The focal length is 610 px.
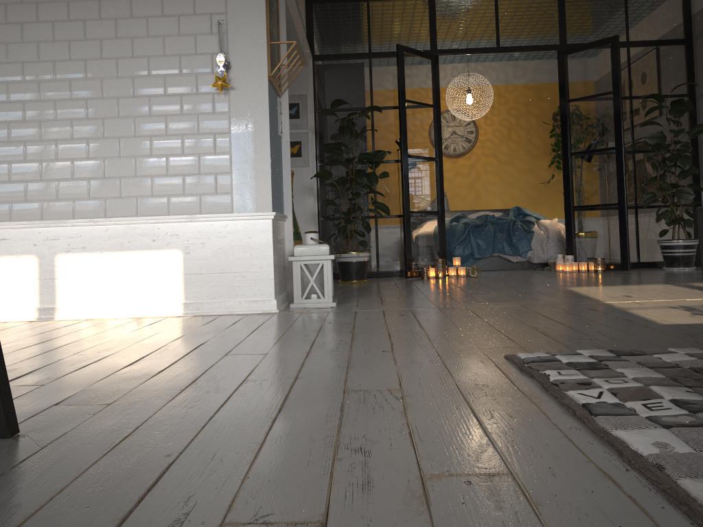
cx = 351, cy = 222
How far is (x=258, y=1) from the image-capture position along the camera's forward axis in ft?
11.9

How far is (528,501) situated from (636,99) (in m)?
6.28

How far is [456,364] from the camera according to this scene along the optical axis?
6.46 ft

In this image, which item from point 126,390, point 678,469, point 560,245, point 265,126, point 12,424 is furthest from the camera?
point 560,245

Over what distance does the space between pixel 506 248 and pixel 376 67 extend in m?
2.43

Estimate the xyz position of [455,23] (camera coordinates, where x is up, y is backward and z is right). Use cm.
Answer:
(210, -642, 110)

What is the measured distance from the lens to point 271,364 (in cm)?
209

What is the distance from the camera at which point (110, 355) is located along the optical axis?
2389 mm

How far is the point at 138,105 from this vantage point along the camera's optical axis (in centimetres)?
363

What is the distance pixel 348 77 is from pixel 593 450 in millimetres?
5649

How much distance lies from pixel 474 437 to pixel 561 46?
5.93 meters

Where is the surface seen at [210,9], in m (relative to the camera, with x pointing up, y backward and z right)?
(1.27, -3.63, -0.84)

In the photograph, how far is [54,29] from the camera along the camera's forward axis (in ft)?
12.0

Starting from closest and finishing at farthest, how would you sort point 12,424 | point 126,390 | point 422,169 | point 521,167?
point 12,424 → point 126,390 → point 422,169 → point 521,167

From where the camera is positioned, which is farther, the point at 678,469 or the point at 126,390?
the point at 126,390

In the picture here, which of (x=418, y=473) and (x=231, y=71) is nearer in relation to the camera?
(x=418, y=473)

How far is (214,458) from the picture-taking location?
120 centimetres

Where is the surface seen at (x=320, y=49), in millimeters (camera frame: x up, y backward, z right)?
(1831, -6452, -332)

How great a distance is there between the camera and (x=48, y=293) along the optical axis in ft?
11.9

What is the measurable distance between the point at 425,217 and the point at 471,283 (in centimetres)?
117

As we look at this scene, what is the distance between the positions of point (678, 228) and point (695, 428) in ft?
17.7

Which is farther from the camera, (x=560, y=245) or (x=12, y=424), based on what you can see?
(x=560, y=245)

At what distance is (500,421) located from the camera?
4.43 ft
